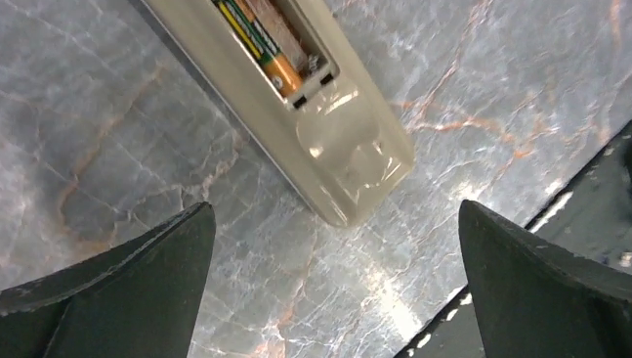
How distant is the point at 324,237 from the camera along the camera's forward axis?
185 millimetres

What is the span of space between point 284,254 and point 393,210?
0.180 ft

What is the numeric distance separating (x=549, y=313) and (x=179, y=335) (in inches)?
3.68

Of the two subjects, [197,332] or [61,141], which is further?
[197,332]

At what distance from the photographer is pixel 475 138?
0.685ft

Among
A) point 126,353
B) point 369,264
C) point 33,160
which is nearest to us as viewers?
point 126,353

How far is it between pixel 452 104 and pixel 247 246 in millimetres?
115

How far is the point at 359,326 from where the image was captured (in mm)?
203

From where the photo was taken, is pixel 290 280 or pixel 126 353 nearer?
pixel 126 353

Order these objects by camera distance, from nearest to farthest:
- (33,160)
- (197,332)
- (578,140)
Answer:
(33,160), (197,332), (578,140)

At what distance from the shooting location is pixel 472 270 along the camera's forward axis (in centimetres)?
13.3

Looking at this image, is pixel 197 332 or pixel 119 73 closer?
pixel 119 73

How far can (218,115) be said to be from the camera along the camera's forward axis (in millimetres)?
156

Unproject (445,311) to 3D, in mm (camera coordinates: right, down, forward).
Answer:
(70, 71, 226)

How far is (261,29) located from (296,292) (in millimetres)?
109

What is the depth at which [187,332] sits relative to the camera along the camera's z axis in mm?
126

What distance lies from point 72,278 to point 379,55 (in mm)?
138

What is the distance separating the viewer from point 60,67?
0.13m

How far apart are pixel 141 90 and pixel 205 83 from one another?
21 millimetres

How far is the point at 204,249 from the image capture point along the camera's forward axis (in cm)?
14.0

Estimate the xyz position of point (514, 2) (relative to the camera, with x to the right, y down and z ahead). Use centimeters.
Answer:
(10.0, -8.9, 20.2)

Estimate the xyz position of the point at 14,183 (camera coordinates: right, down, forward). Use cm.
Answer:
(-9.3, 0.1, 13.6)

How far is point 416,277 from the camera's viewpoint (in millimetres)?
211
